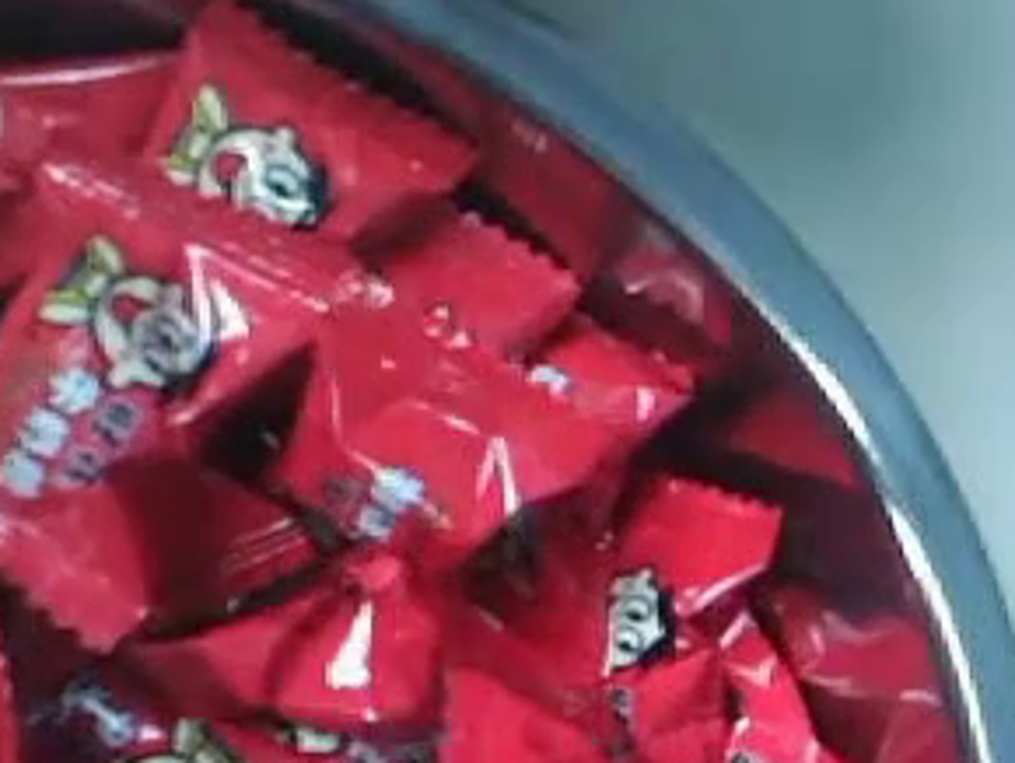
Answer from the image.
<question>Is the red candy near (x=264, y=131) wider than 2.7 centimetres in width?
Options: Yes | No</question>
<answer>No</answer>
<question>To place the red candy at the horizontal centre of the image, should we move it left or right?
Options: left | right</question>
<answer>right</answer>
